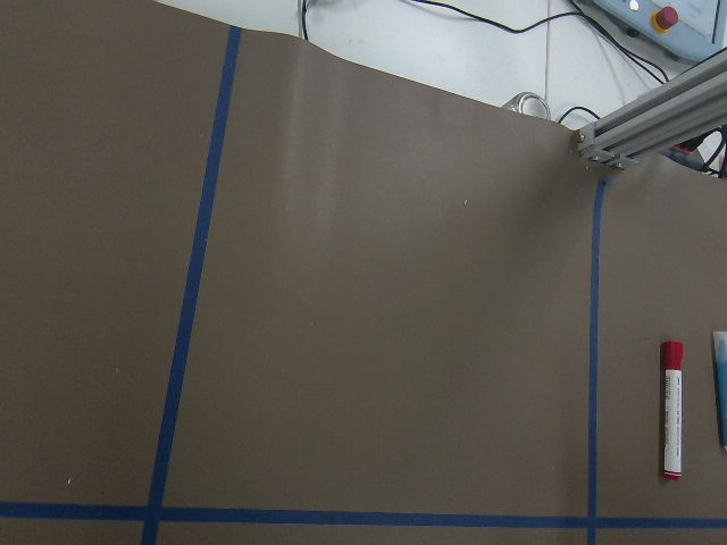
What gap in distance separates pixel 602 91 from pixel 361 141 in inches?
17.54

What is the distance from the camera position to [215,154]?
436 millimetres

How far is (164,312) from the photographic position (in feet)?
1.328

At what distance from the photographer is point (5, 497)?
354mm

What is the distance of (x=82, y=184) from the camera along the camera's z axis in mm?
398

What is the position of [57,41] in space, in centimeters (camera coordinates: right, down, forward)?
(-23.7, -18.1, 40.6)

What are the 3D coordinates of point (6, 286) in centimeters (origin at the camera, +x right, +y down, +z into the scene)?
(-25.3, 0.8, 37.2)

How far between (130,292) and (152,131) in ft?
0.428

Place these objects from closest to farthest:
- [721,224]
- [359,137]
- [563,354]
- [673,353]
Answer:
[359,137], [563,354], [673,353], [721,224]

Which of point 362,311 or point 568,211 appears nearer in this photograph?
point 362,311

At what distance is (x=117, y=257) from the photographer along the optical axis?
399 millimetres

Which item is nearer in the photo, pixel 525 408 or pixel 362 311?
pixel 362 311

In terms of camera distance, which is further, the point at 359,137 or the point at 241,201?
the point at 359,137

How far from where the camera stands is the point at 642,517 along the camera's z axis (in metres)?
0.533

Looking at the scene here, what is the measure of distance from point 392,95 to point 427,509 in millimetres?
377

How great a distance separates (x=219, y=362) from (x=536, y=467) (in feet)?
1.019

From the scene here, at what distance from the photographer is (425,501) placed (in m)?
0.456

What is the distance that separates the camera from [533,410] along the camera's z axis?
0.506 meters

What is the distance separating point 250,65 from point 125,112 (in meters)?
0.112

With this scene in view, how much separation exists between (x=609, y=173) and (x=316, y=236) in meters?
0.345

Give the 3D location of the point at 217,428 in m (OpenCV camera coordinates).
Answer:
(-0.112, 0.119, 0.406)

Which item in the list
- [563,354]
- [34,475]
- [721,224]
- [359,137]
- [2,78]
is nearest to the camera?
[34,475]

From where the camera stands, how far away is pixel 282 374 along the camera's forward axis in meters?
0.429
